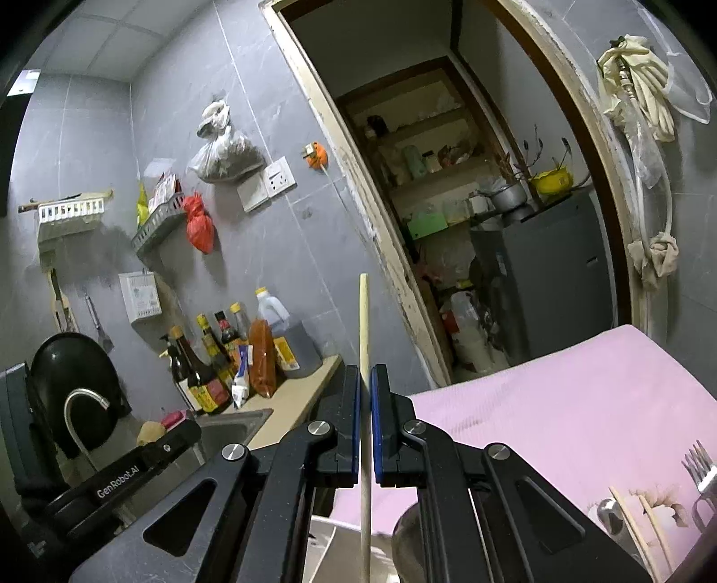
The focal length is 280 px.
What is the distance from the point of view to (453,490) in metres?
0.054

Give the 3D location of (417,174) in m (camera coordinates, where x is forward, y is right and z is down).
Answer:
(1.730, 0.391, -0.881)

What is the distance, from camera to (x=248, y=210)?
2.247 feet

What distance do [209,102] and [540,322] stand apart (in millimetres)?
1450

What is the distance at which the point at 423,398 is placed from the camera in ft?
1.316

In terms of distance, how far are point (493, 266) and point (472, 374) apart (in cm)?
77.3

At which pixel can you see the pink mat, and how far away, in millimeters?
(559, 403), 251 millimeters

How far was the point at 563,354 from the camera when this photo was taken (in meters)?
0.328

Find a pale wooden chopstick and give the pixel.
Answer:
[364, 323]

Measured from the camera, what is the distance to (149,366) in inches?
26.21

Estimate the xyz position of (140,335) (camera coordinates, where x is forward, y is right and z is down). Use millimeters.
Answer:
(667, -705, 106)

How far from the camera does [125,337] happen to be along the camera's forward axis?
614 millimetres

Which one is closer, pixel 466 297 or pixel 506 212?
pixel 506 212

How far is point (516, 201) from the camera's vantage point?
109.0 cm

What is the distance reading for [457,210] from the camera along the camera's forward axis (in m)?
1.731

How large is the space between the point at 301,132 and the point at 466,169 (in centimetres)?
149.6

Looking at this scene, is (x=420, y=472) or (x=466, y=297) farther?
(x=466, y=297)

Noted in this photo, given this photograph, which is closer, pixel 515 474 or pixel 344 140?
pixel 515 474

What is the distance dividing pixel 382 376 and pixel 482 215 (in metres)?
1.797
